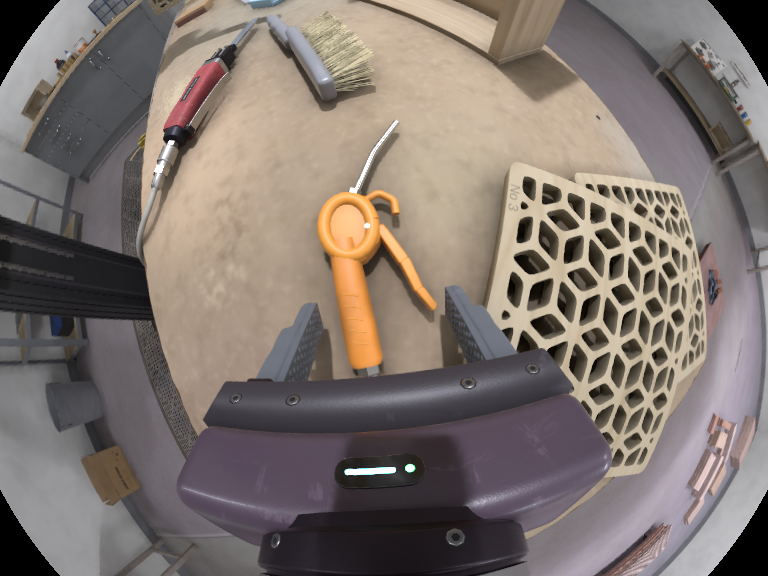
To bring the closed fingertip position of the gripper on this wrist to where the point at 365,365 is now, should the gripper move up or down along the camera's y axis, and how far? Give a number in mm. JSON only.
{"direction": "down", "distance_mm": 37}

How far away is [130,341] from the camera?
96.2 cm

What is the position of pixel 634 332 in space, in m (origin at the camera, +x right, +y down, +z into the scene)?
(0.210, 0.037, 0.145)

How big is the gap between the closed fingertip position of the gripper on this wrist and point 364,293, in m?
0.017

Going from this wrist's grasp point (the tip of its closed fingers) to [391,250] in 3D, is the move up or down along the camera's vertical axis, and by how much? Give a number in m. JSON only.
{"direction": "up", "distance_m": 0.038}

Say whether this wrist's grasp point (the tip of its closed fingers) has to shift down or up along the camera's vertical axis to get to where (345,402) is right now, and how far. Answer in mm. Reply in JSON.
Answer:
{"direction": "down", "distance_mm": 19}

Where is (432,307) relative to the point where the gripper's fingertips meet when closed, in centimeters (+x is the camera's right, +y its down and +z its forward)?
(3.3, 0.0, 0.7)

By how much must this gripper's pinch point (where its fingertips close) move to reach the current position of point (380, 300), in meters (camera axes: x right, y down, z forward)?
(-0.001, -0.004, 0.027)

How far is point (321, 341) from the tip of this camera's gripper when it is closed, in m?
0.059

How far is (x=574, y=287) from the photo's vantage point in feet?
0.517

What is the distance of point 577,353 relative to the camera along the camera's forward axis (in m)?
0.164

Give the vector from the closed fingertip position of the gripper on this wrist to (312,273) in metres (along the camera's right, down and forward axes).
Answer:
(-0.054, -0.024, 0.031)

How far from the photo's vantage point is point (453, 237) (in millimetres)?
193

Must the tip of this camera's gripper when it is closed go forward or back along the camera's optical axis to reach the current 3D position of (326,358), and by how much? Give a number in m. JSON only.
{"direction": "forward", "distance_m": 0.024}

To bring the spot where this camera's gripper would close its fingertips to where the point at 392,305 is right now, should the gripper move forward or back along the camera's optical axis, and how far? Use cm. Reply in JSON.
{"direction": "forward", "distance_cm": 2.6}

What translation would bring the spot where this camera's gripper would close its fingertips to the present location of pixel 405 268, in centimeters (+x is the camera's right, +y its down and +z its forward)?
(1.6, -2.6, 1.1)

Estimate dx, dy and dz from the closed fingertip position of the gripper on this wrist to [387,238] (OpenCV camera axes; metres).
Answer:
(0.004, -0.047, 0.013)

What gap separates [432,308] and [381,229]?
0.064 m
